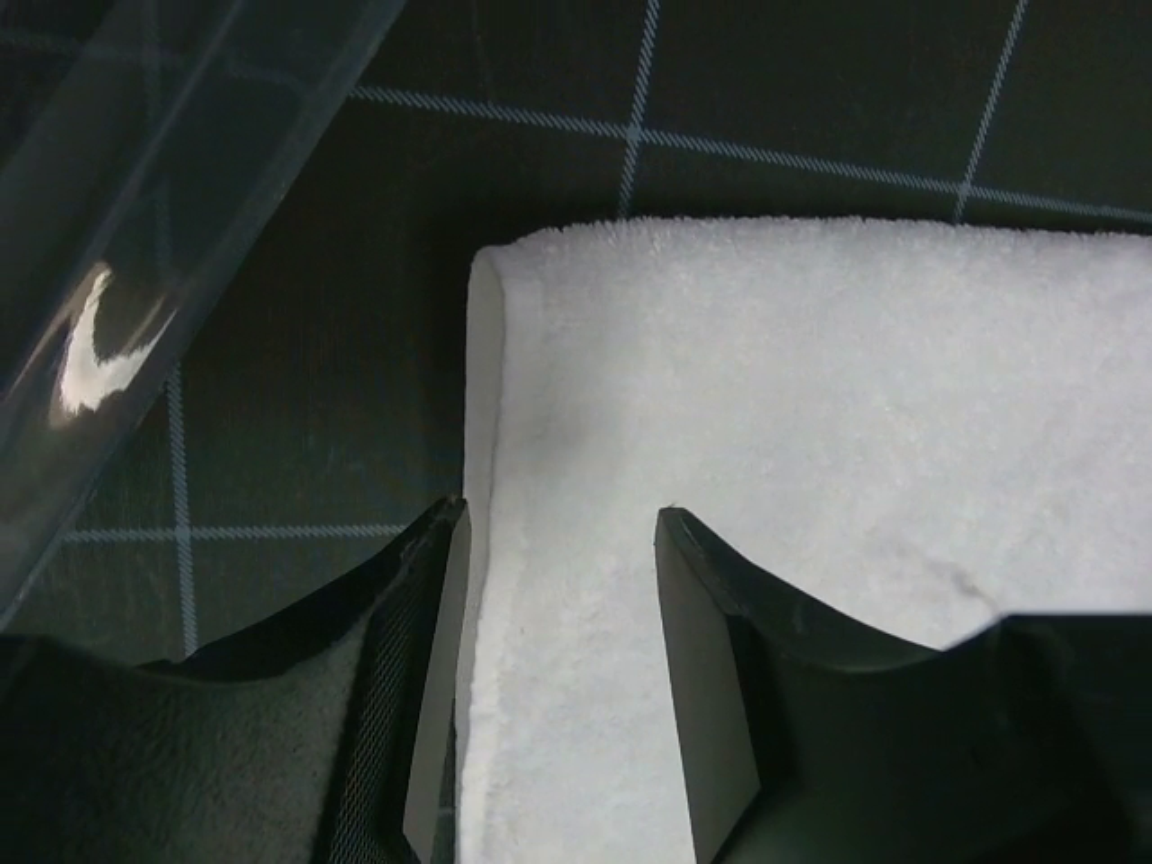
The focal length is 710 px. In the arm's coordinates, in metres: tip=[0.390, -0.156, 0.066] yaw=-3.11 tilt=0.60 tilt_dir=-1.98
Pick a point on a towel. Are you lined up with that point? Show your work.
Towel: at (902, 409)
Where the gripper would land if lowered vertically: (529, 472)
Error right in the picture ≈ 0.113 m
Error up in the picture ≈ 0.005 m
Picture right, in the arm's axes = (cos(yaw), sin(yaw)) = (cos(-3.11), sin(-3.11)) = (-1.000, -0.032)
Picture up, in the arm's axes = (-sin(yaw), cos(yaw)) = (0.032, -1.000)
Move = error right × picture right + error up × picture up = 0.113 × (-1.000, -0.032) + 0.005 × (0.032, -1.000) = (-0.113, -0.009) m
Goal = tip + move = (0.390, -0.156) + (-0.113, -0.009) = (0.277, -0.165) m
Distance to move = √((-0.113)² + (-0.009)²) = 0.113 m
Lined up (within 0.02 m)? 0.113 ≥ 0.02, so no
